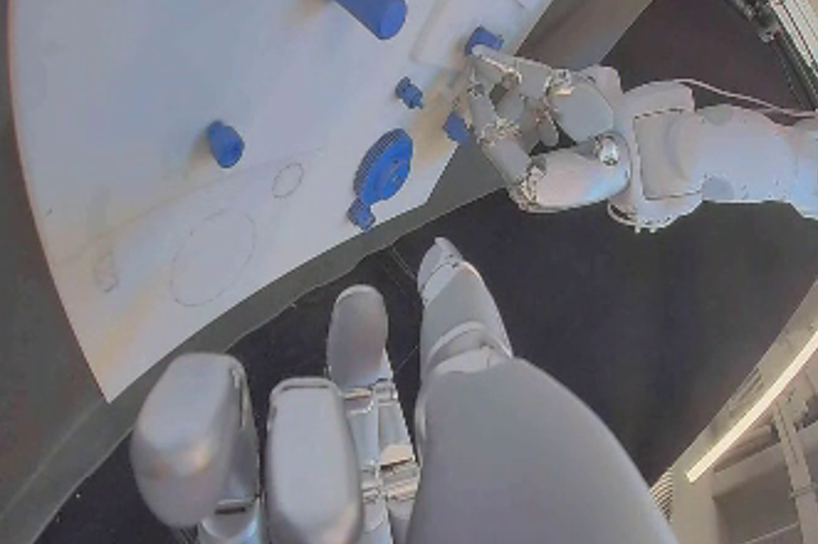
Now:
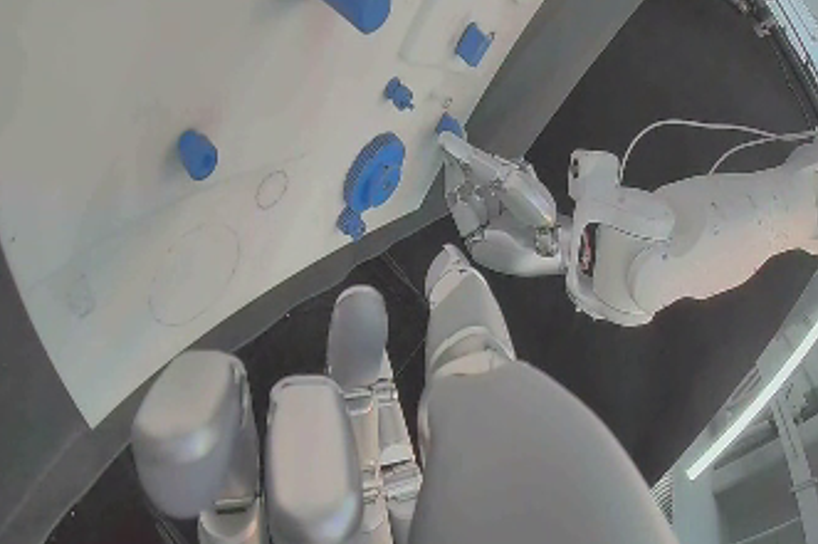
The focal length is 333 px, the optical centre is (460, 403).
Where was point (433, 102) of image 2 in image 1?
[441, 101]
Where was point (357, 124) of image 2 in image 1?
[369, 121]
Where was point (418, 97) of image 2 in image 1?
[428, 96]
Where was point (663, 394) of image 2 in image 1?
[663, 394]
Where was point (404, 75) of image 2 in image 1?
[414, 75]
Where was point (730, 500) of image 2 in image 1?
[729, 504]
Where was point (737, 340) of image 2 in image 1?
[738, 342]
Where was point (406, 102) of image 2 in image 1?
[416, 101]
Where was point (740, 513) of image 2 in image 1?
[739, 516]
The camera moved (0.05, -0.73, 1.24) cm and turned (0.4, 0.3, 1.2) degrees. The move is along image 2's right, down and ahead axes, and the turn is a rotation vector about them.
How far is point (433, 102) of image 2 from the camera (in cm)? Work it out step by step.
Same point in image 1: (441, 101)
Lens distortion: too large to triangulate
Depth ≈ 24.7 cm
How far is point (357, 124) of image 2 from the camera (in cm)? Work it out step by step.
Same point in image 1: (369, 121)
Lens distortion: too large to triangulate
Depth ≈ 19.4 cm
